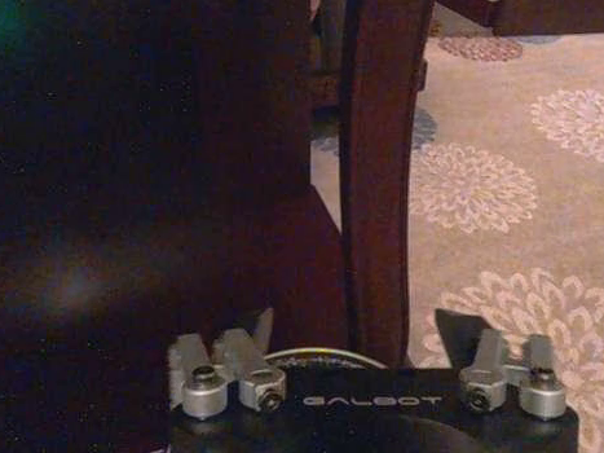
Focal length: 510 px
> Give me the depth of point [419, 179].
108.2 centimeters
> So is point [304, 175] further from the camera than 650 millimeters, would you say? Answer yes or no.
yes
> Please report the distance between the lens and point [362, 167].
48.6 centimeters
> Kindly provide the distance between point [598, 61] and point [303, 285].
143.6 centimeters
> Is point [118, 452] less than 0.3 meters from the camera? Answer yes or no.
no
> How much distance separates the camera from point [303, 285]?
77.0 centimeters
